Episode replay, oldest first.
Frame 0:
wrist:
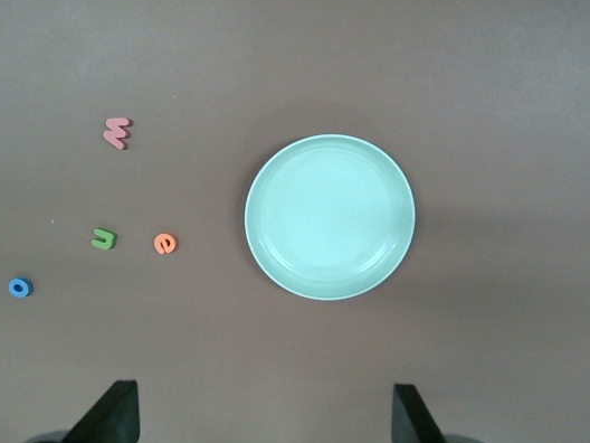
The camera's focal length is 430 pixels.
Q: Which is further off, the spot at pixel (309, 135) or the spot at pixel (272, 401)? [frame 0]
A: The spot at pixel (272, 401)
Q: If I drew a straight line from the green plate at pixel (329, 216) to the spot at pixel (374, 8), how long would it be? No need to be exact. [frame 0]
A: 0.23 metres
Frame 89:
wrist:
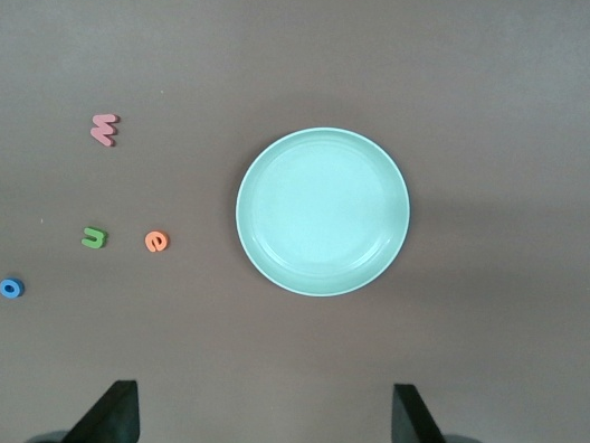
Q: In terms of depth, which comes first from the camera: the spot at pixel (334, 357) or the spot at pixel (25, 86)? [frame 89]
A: The spot at pixel (25, 86)
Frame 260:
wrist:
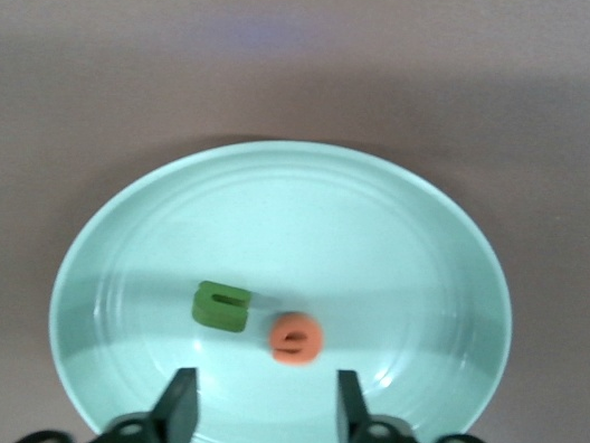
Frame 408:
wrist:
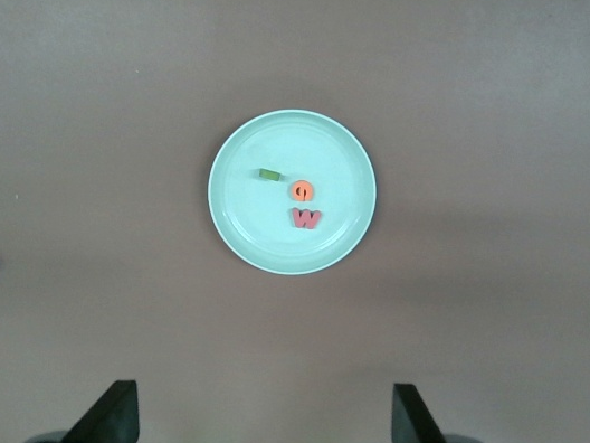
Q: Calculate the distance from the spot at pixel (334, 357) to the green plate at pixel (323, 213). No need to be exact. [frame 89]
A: 0.20 metres
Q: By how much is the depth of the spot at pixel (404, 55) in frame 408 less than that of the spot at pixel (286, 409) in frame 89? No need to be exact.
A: 0.10 metres
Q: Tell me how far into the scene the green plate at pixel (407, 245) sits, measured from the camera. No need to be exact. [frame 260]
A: 0.18 metres
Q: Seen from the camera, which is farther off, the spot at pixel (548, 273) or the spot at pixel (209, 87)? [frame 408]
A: The spot at pixel (548, 273)
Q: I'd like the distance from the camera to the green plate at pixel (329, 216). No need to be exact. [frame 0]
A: 0.52 metres
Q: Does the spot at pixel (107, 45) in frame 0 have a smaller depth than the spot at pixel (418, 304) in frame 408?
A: Yes
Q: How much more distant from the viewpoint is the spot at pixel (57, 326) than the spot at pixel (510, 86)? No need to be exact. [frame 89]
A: 0.07 metres
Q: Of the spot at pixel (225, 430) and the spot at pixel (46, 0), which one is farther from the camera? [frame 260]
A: The spot at pixel (225, 430)
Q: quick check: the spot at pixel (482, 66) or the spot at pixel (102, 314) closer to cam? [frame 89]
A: The spot at pixel (482, 66)
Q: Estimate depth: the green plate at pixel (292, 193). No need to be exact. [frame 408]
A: 0.53 metres
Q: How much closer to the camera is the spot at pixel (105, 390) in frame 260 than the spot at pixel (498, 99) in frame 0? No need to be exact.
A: 0.30 metres
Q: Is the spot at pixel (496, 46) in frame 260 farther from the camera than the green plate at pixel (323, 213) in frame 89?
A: No
